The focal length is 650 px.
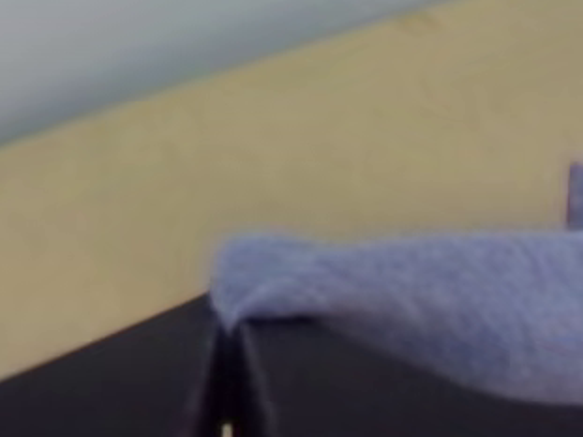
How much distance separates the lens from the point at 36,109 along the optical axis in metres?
0.538

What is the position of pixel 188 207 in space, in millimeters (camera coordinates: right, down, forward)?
(-80, -8, 498)

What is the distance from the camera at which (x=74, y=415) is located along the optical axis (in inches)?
1.97

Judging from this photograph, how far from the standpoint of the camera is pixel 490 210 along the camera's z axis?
1.648 feet

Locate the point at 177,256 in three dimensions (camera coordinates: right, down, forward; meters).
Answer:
(-0.084, 0.028, 0.473)

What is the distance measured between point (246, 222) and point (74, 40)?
0.212 meters

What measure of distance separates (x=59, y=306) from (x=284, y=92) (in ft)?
0.896

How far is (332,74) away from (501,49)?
0.182 m

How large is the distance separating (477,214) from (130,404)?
0.474 m

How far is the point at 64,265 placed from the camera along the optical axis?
1.522ft

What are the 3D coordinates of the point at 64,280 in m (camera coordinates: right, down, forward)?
(-0.166, 0.048, 0.456)

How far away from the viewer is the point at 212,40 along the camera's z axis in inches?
23.14

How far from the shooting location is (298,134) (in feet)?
1.790

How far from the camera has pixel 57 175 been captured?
512 millimetres

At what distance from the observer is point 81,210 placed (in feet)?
1.614

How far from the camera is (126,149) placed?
531 millimetres
